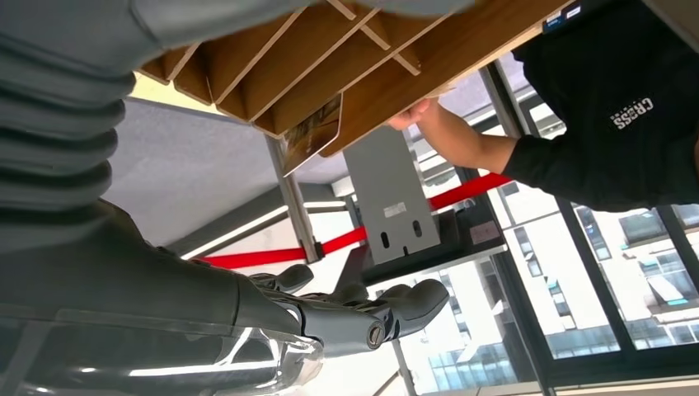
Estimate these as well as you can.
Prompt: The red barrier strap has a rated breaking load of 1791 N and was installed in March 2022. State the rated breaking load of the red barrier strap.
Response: The red barrier strap has a rated breaking load of 1791 N.

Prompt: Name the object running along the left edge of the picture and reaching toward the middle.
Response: A dark robotic hand

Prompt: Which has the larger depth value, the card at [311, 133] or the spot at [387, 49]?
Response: The card

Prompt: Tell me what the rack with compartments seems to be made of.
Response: It seems to be made of wood.

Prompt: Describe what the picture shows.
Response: A dark robotic hand reaches out beneath a divided rack while a person in a black top stands nearby, with a red barrier strap and large windows behind them.

